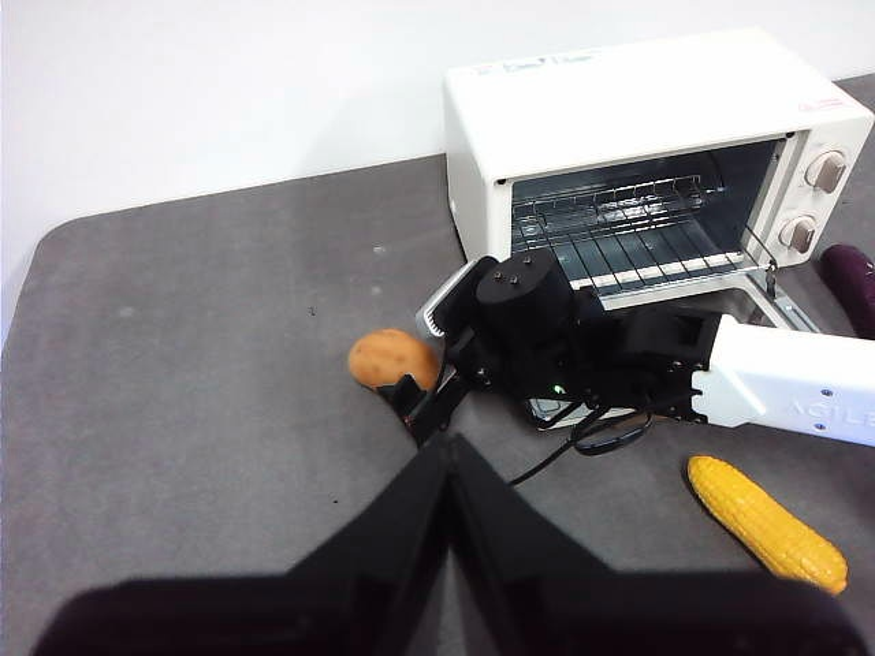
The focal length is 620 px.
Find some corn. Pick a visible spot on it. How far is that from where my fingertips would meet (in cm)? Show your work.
Where the fingertips would meet: pixel (452, 478), depth: about 12.3 cm
Corn: pixel (788, 545), depth: about 45.9 cm
Ahead = object depth - fingertip depth = 45.9 - 12.3 = 33.6 cm
Right of the fingertips: about 24.9 cm
Down from the fingertips: about 13.0 cm
Total distance = sqrt(ahead^2 + right^2 + down^2) = sqrt(33.6^2 + 24.9^2 + 13.0^2) = 43.8 cm
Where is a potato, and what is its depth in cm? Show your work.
Position in the image: (387, 354)
Edge pixels: (393, 328), (393, 383)
Size in the image = 383 - 328 = 55 px
True size: about 5.6 cm
Depth = focal length * true size / size in the image = 620 * 5.6 / 55 = 63.1 cm
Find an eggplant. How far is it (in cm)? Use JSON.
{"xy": [845, 267], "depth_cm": 65.8}
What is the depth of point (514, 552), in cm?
8.2
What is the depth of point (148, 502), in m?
0.555
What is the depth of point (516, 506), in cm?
9.6
